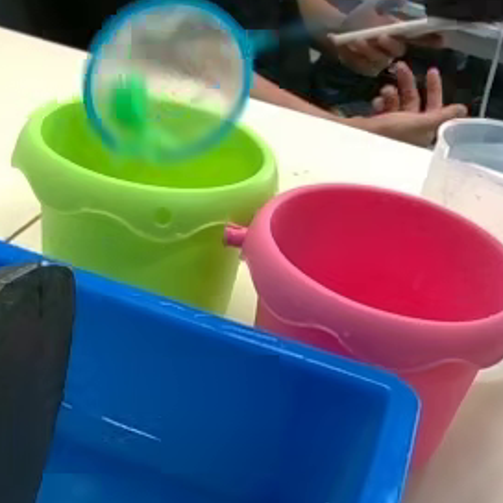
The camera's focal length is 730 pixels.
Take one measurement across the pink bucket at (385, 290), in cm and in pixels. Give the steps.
Physical size ≈ 10.7 cm
Edges: (278, 196), (478, 372)
Apparent size = sqrt((478 - 278)^2 + (372 - 196)^2) = 266 px
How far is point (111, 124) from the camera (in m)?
0.32
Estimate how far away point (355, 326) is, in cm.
25.1
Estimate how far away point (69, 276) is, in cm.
10.0
